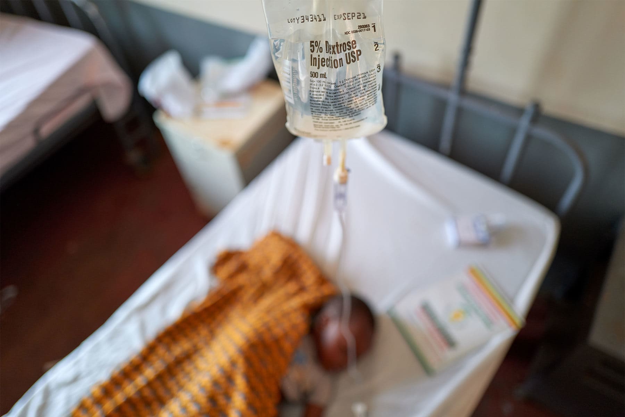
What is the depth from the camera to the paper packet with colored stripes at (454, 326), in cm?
104.2
